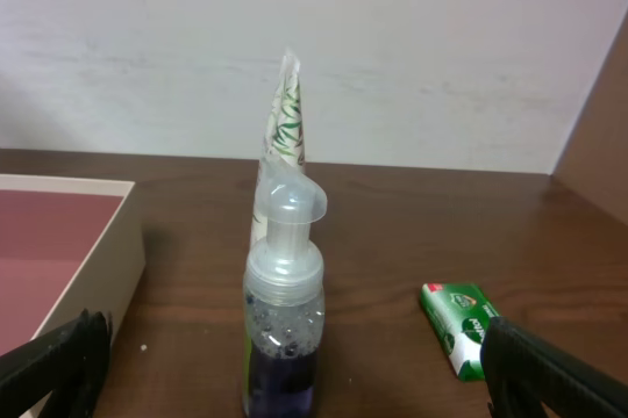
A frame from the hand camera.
Question: If the bottle located at (x=283, y=278) and the green packet located at (x=458, y=309) were packed in a box in reverse order from how the photo shows them, which side would the bottle located at (x=283, y=278) be on, right or left?
(A) right
(B) left
Answer: A

Question: Which way, right or left in the camera view, would the green packet located at (x=458, y=309) need to slide to close the horizontal gap with the bottle located at (x=283, y=278)?
(A) right
(B) left
Answer: B

